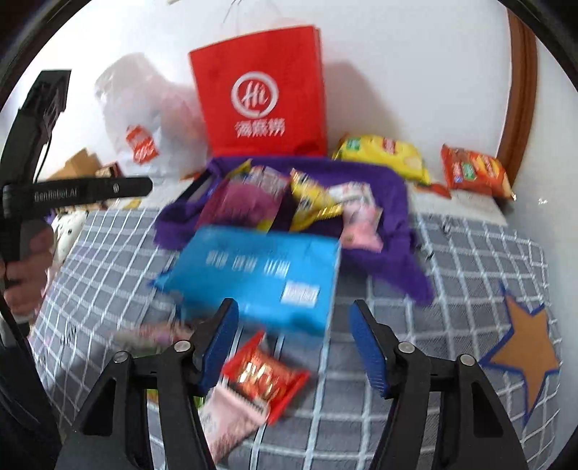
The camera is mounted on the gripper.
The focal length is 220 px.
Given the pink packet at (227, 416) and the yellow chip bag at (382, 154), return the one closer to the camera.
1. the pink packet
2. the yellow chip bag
1. the pink packet
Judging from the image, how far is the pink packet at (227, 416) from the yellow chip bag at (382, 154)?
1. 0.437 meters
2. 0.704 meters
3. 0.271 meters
1. 0.437 meters
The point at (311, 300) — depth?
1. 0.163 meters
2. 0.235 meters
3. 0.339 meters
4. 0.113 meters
1. 0.163 meters
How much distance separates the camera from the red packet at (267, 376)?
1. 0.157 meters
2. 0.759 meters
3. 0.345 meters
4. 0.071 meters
1. 0.157 meters
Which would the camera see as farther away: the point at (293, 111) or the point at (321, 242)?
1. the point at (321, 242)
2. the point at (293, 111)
2. the point at (293, 111)
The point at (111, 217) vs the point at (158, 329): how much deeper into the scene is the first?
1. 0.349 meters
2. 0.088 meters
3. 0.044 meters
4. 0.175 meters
4. 0.175 meters
